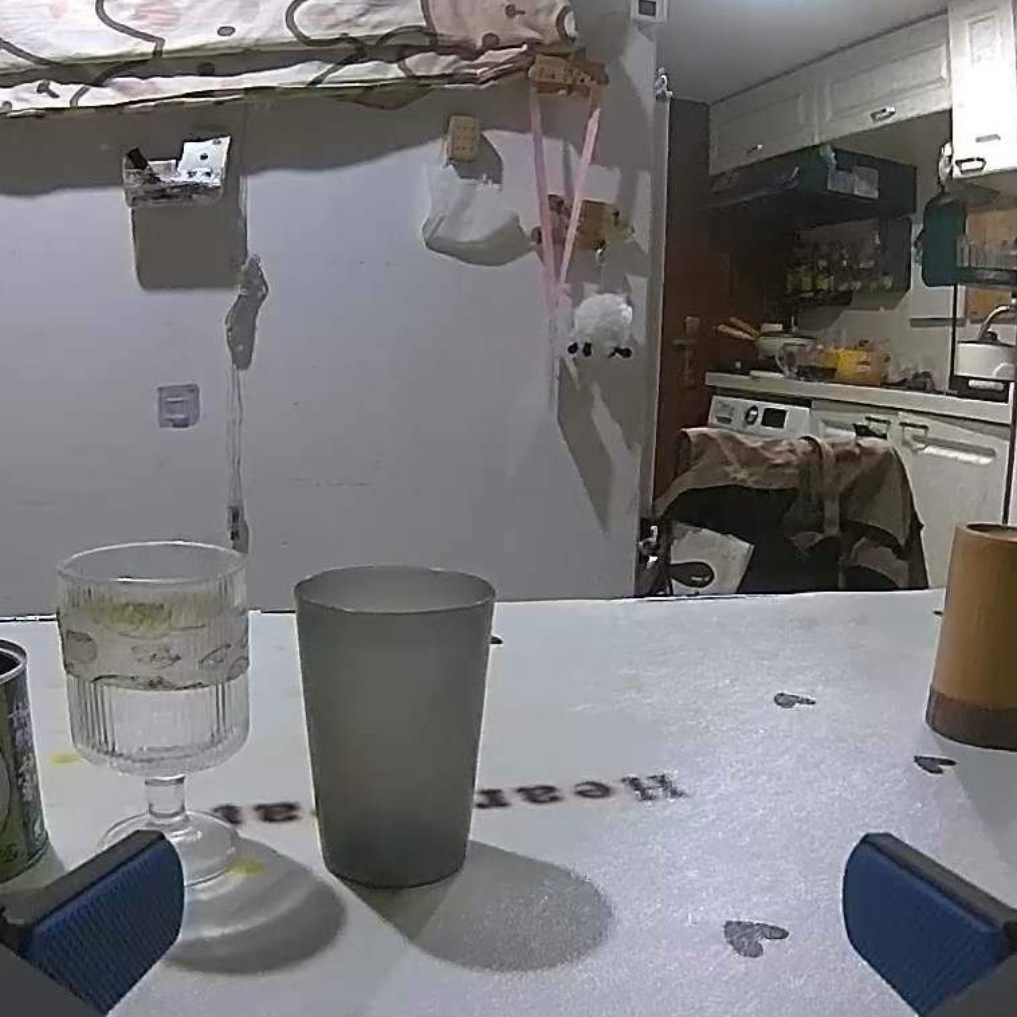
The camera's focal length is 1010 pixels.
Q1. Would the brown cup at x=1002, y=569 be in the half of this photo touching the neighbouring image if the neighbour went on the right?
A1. Yes

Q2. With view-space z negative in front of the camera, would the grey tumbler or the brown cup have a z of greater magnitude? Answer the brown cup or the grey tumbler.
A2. The brown cup

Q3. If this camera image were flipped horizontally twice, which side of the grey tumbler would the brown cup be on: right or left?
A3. Right

